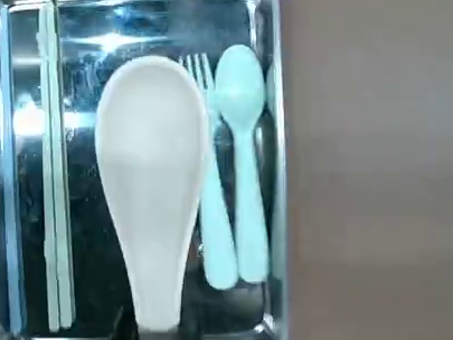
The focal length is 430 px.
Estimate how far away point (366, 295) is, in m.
0.296
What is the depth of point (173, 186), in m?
0.141
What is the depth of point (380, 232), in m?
0.294
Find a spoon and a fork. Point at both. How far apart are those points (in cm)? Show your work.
Spoon: at (238, 72), depth ≈ 28.1 cm
Fork: at (216, 233), depth ≈ 28.9 cm
Offset in the image plane ≈ 10.7 cm
Depth offset = 28.9 - 28.1 = 0.8 cm
Straight-line distance = √(offset in the image plane² + depth offset²) = √(10.7² + 0.8²) = 10.7 cm
